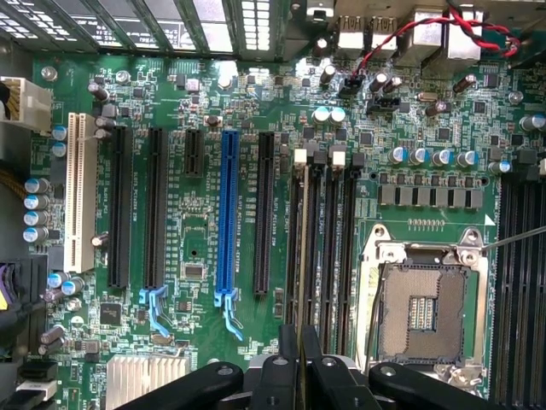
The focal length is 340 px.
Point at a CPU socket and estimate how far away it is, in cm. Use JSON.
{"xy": [421, 311], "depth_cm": 19.7}
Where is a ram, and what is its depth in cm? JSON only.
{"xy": [300, 256], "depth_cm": 19.3}
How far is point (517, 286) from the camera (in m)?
0.198
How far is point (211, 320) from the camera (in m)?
0.196
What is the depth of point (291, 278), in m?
0.196
